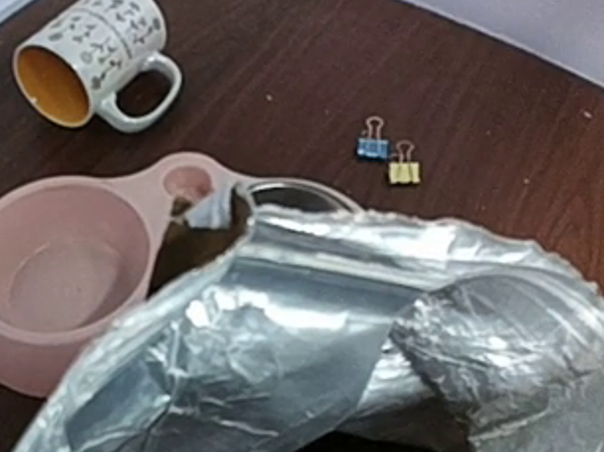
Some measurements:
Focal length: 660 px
As far as I can tell, point 575,129 is 63.6 cm from the camera.
The distance separating point 344,186 and point 411,330 is roughly 36.5 cm.
The camera depth at point 137,77 is 60.6 cm.
